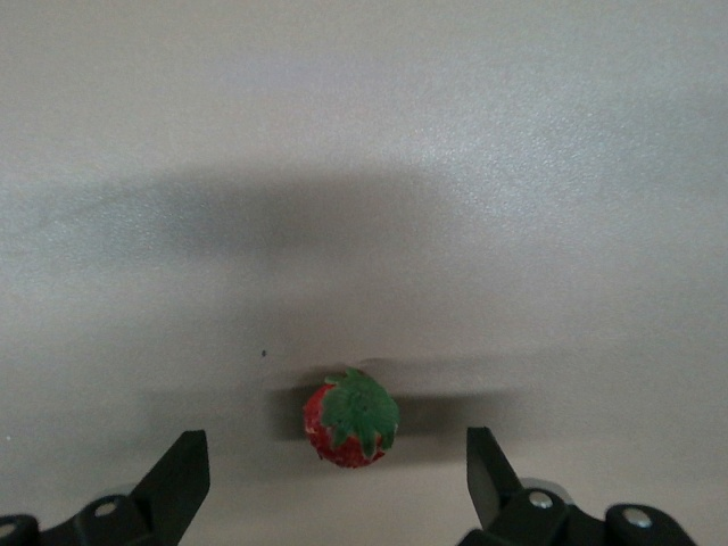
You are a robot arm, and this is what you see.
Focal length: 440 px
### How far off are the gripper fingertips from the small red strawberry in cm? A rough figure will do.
2

